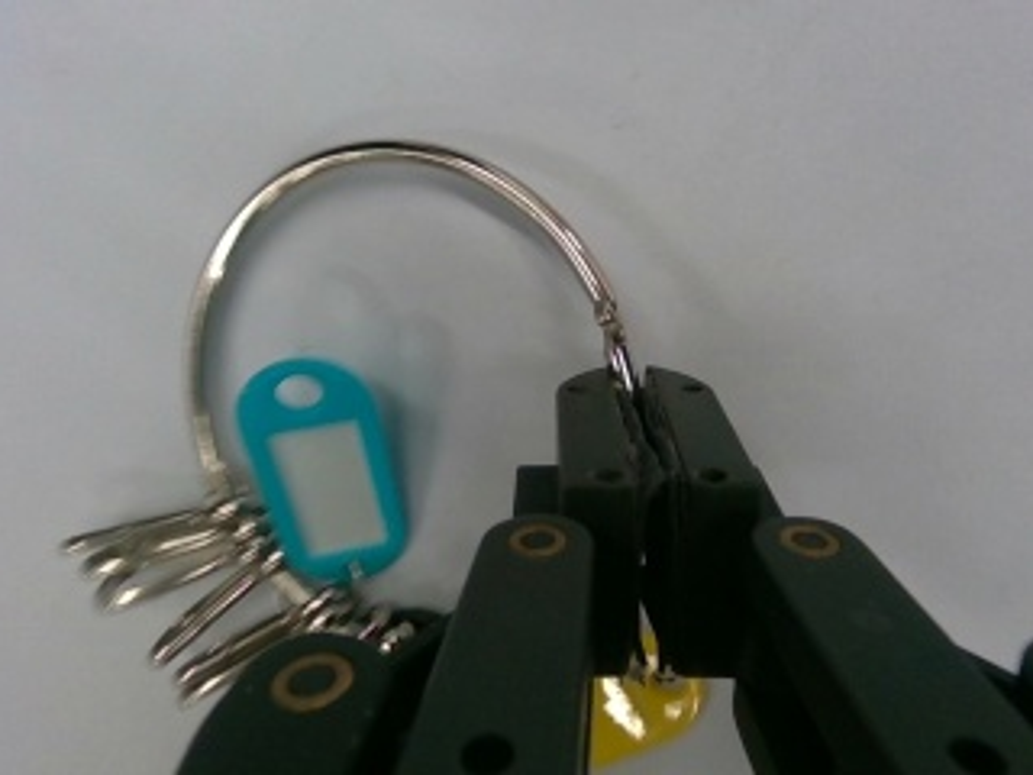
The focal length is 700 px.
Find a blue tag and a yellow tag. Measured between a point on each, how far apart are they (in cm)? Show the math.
Blue tag: at (308, 408), depth ≈ 12.3 cm
Yellow tag: at (644, 715), depth ≈ 10.4 cm
Gap in the image plane ≈ 7.3 cm
Depth gap = 12.3 − 10.4 = 1.9 cm
Straight-line distance = √(gap in the image plane² + depth gap²) = √(7.3² + 1.9²) = 7.5 cm
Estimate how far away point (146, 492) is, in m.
0.140
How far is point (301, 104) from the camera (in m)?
0.121
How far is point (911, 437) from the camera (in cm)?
11.7
